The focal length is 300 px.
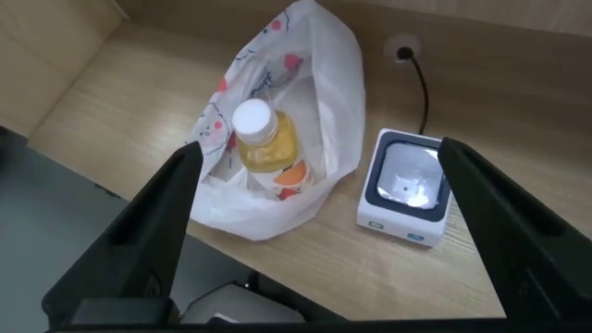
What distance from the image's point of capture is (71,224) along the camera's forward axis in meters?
1.364

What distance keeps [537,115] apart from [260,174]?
0.365 metres

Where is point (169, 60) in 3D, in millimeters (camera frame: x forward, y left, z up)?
(572, 238, 200)

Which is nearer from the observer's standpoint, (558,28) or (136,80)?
(558,28)

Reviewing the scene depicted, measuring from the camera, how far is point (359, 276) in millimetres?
357

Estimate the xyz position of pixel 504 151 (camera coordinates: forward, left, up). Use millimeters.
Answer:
(379, -263, 19)

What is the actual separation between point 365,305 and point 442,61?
1.180ft

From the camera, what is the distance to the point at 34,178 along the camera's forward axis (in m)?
1.527

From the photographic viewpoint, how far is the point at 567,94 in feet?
1.284

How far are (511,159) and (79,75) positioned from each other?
0.766 metres

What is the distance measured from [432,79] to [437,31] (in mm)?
93

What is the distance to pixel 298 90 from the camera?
0.472 metres

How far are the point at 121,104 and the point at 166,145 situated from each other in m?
0.147

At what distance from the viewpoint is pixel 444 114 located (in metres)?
0.414

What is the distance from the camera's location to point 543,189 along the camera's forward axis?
13.86 inches

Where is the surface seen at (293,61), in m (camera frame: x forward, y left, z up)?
(0.481, 0.002, 0.166)

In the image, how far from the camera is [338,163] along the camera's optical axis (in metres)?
0.393

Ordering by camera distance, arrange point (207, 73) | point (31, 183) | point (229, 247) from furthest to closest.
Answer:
point (31, 183)
point (207, 73)
point (229, 247)

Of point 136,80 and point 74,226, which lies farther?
point 74,226

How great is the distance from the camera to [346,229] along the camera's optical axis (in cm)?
38.0

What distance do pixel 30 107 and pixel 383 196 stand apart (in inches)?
25.52

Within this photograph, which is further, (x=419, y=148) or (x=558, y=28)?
(x=558, y=28)

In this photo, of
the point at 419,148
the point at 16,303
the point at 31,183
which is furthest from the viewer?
the point at 31,183
